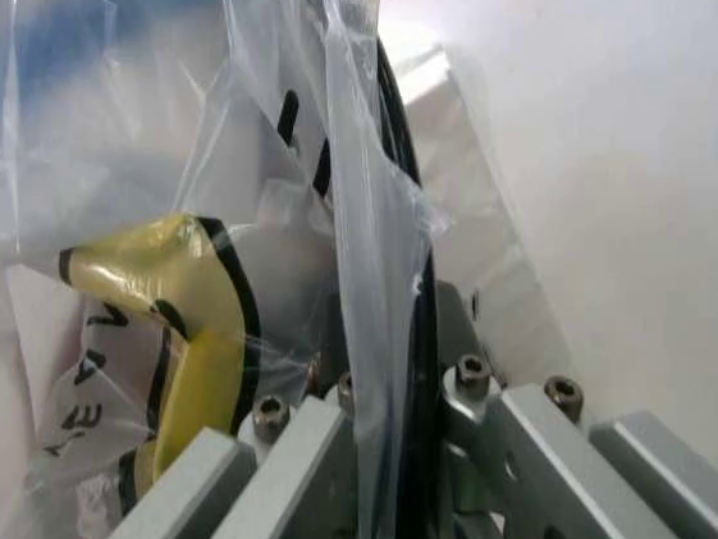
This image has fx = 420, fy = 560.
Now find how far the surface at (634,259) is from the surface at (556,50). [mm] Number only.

150

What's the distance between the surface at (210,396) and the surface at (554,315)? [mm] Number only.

343

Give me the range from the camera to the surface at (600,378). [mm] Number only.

398

